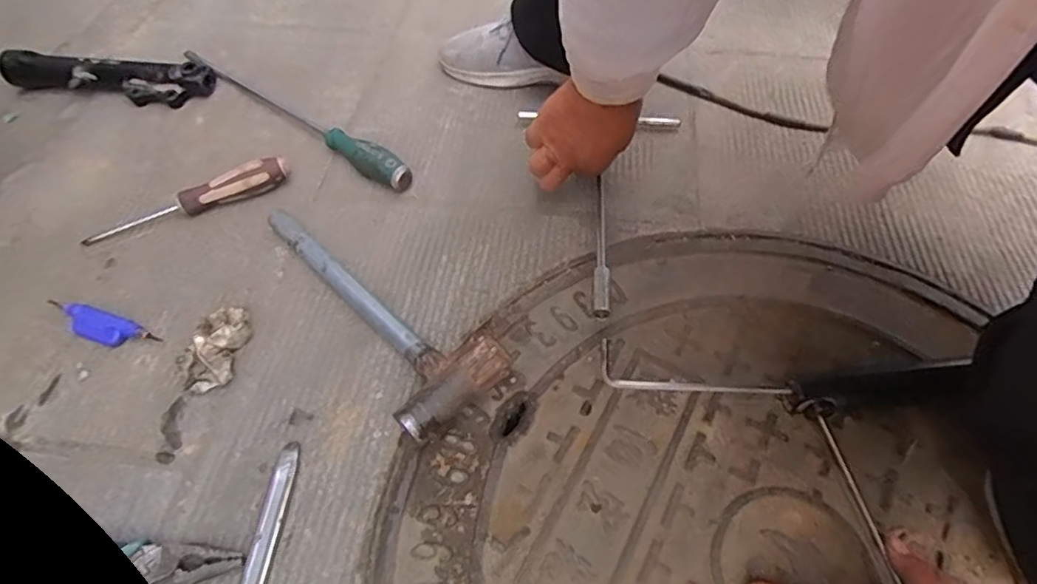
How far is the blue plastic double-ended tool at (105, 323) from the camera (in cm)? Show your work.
Edges: (48, 301), (162, 341)
Physical size parallel to the image plane ~ 10.8 cm
Size in pixels = sqrt((162 - 48)**2 + (341 - 301)**2) = 121 px
Focal length ~ 580 px
Depth = focal length * physical size / size in pixels = 580 * 10.8 / 121 = 51.8 cm
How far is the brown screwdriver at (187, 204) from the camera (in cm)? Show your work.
Edges: (82, 240), (288, 172)
Physical size parallel to the image plane ~ 22.1 cm
Size in pixels = sqrt((288 - 82)**2 + (240 - 172)**2) = 217 px
Depth = focal length * physical size / size in pixels = 580 * 22.1 / 217 = 59.1 cm
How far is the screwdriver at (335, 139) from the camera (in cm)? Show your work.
Edges: (189, 50), (404, 191)
Physical size parallel to the image plane ~ 29.8 cm
Size in pixels = sqrt((404 - 189)**2 + (191 - 50)**2) = 257 px
Depth = focal length * physical size / size in pixels = 580 * 29.8 / 257 = 67.3 cm
